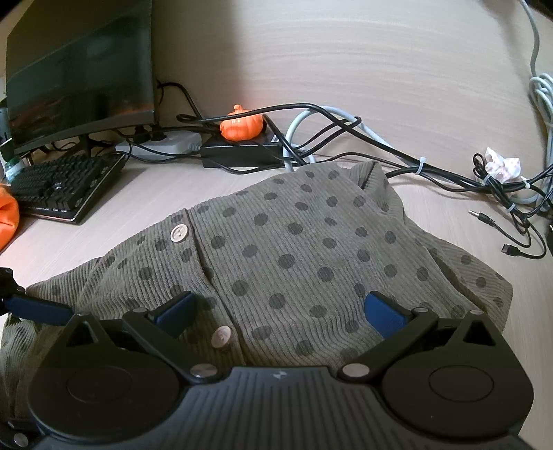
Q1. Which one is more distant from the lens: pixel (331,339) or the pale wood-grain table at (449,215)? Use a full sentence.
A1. Comparing how far pixel (331,339) and the pale wood-grain table at (449,215) are from the camera, the farther is the pale wood-grain table at (449,215).

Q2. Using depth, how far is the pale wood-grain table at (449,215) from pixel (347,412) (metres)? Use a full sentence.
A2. The estimated distance from pixel (347,412) to the pale wood-grain table at (449,215) is 0.264 m.

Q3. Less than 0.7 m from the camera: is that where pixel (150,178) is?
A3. yes

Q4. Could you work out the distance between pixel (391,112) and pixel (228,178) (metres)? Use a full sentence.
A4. Measured point to point, pixel (391,112) and pixel (228,178) are 0.218 m apart.

